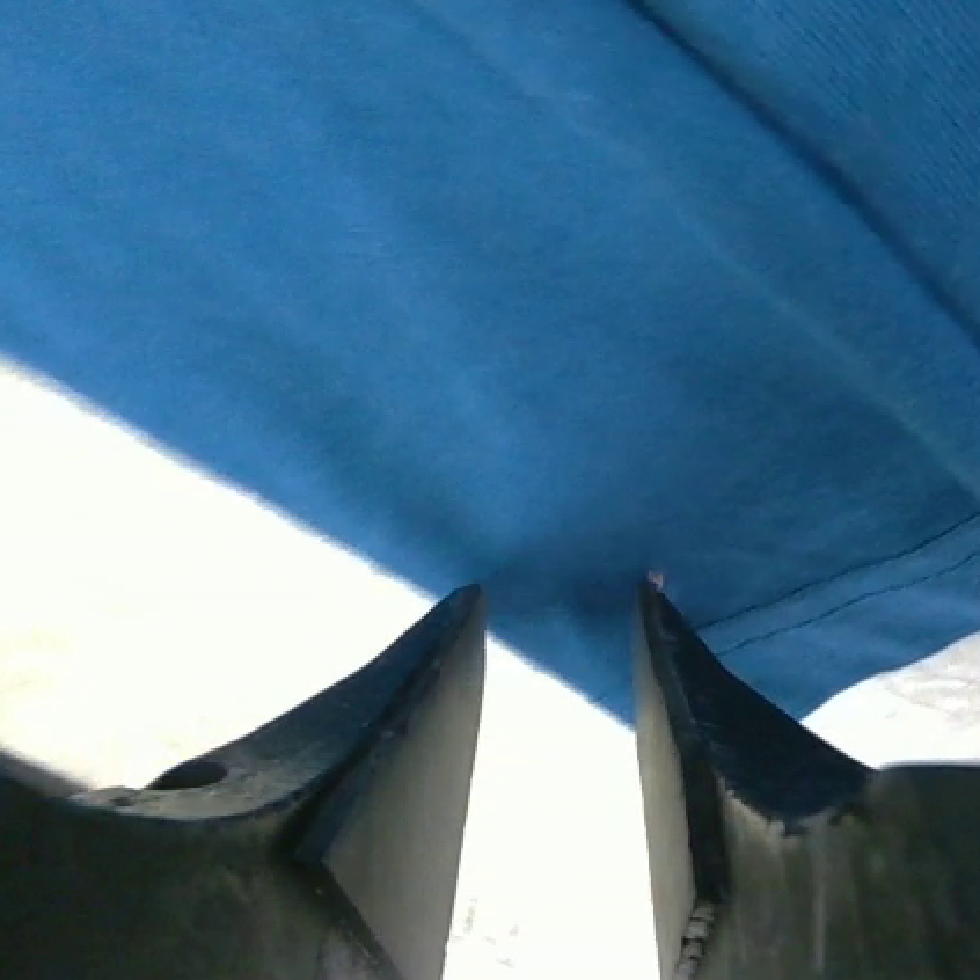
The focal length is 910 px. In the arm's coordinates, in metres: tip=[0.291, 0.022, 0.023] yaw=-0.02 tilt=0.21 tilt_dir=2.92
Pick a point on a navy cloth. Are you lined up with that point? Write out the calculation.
Navy cloth: pixel (825, 281)
Going straight down, the gripper lands at: (563, 582)
Offset right in the picture ≈ 0.032 m
Offset up in the picture ≈ 0.066 m
Picture right, in the arm's axes = (cos(yaw), sin(yaw)) = (cos(-0.02), sin(-0.02)) = (1.000, -0.020)
Picture up, in the arm's axes = (-sin(yaw), cos(yaw)) = (0.020, 1.000)
Move = offset right * picture right + offset up * picture up = 0.032 * (1.000, -0.020) + 0.066 * (0.020, 1.000) = (0.033, 0.065) m
Goal = tip + move = (0.291, 0.022) + (0.033, 0.065) = (0.324, 0.087) m
Length of the move = sqrt(0.033^2 + 0.065^2) = 0.073 m
Lined up (within 0.02 m)? 0.073 >= 0.02, so no
